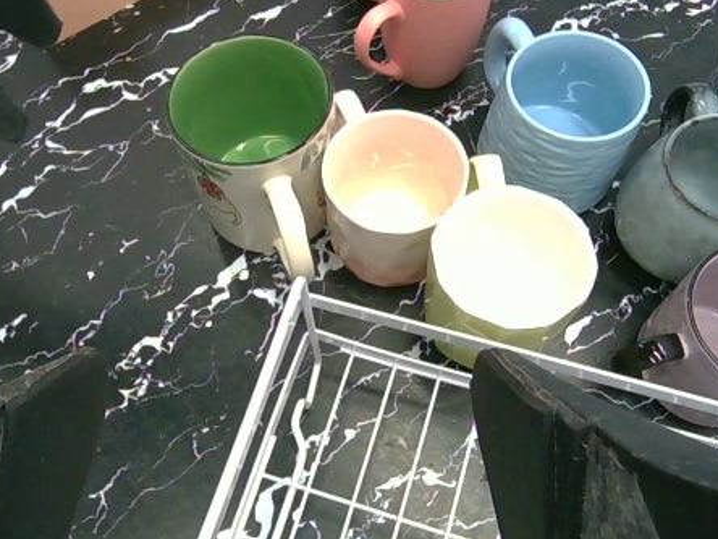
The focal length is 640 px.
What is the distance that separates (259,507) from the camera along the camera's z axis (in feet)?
1.256

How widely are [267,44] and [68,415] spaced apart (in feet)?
1.066

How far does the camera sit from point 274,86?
17.12 inches

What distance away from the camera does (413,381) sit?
1.365ft

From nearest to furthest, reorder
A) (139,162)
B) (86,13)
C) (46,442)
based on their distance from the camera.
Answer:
1. (46,442)
2. (139,162)
3. (86,13)

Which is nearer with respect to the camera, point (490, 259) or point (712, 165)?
point (490, 259)

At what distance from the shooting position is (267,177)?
369 millimetres

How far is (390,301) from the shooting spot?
0.440 meters

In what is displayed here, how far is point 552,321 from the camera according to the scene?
1.031 ft

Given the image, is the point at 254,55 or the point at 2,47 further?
the point at 2,47

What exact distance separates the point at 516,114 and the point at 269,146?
183 mm

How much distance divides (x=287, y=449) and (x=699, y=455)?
1.122ft

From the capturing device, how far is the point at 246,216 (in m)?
0.408

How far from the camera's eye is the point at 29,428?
0.365 ft

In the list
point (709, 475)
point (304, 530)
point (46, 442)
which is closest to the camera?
point (709, 475)

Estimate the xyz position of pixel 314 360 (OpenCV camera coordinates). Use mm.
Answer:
(-30, 61, 423)

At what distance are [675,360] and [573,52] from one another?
0.216 meters

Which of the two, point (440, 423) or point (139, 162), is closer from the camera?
point (440, 423)

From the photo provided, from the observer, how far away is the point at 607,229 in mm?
463

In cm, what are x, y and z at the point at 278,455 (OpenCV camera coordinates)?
(-5.1, 11.7, 39.6)

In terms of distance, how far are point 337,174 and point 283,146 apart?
10.0cm

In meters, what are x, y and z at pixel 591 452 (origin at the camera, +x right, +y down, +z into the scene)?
(0.033, 0.026, 0.093)

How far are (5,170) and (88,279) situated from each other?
0.419 feet
